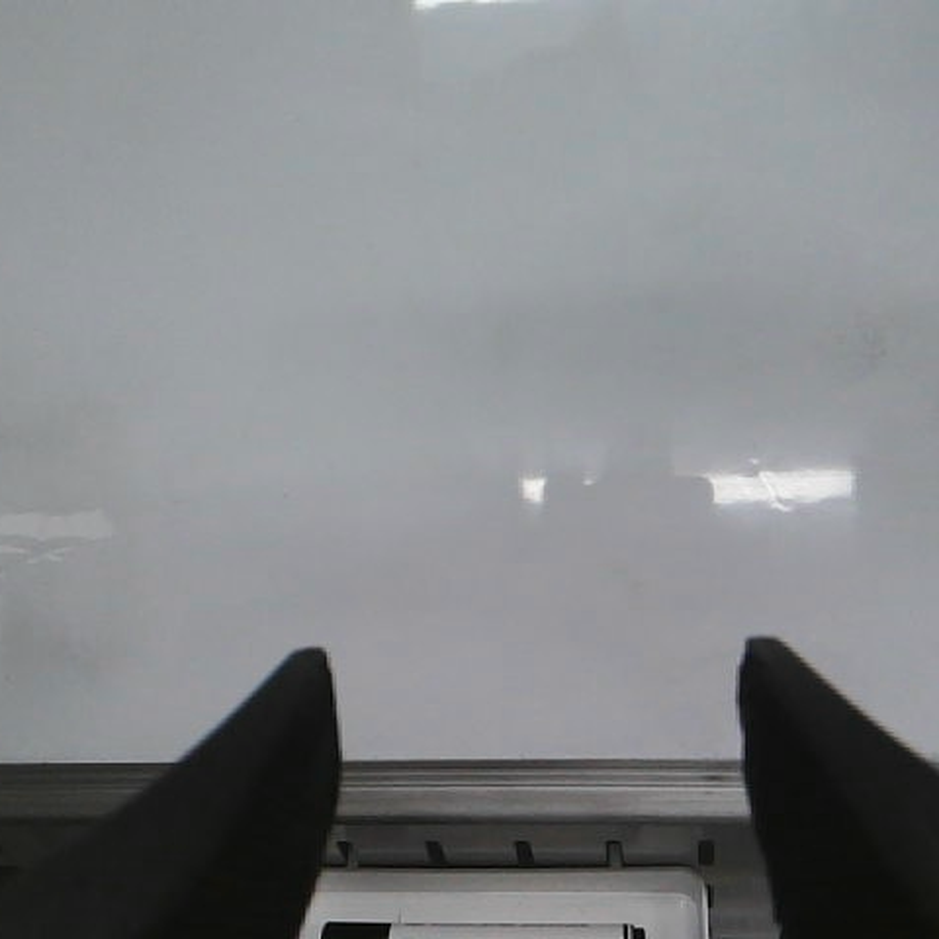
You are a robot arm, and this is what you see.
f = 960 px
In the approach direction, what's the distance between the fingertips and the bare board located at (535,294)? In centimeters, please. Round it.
approx. 21 cm
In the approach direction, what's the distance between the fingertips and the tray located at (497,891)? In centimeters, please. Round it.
approx. 24 cm
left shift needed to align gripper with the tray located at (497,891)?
yes
